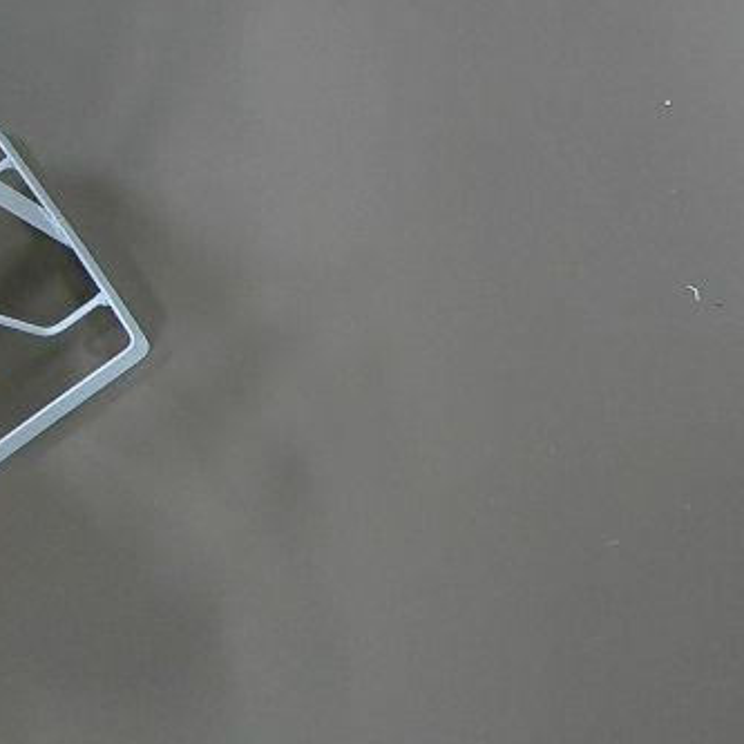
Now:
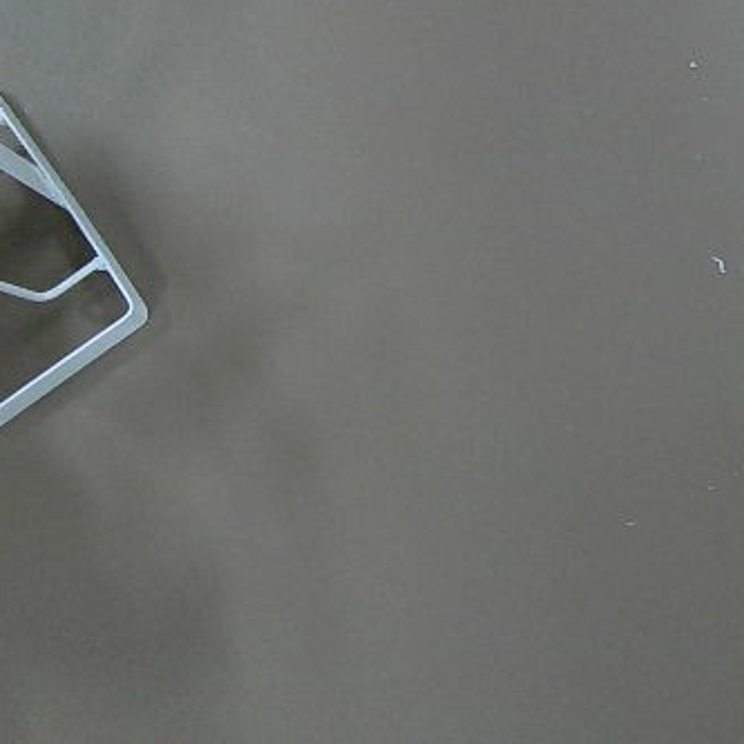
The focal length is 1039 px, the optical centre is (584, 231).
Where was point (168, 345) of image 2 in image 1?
[169, 376]
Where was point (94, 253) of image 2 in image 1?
[97, 289]
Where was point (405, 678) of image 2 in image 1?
[396, 694]
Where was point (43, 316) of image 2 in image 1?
[48, 350]
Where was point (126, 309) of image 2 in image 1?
[127, 342]
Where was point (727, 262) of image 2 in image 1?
[701, 290]
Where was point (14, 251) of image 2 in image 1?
[21, 288]
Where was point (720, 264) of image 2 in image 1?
[695, 292]
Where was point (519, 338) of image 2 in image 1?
[503, 365]
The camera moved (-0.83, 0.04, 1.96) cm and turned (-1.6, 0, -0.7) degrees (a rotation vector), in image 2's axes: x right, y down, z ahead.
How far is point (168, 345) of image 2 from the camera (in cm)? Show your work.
In image 1: (169, 376)
Lens distortion: small
Without the rotation = (169, 376) rotated by (1.6, 0, 0.7) degrees = (169, 341)
Parallax in y = 341 - 345 = -4 px, too small to triangulate
Depth by eye ≈ 40.4 cm
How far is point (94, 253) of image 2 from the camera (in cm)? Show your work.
In image 1: (97, 289)
Lens distortion: small
Without the rotation = (97, 289) rotated by (1.6, 0, 0.7) degrees = (97, 254)
Parallax in x = 97 - 94 = 3 px, too small to triangulate
Depth by eye ≈ 41.3 cm
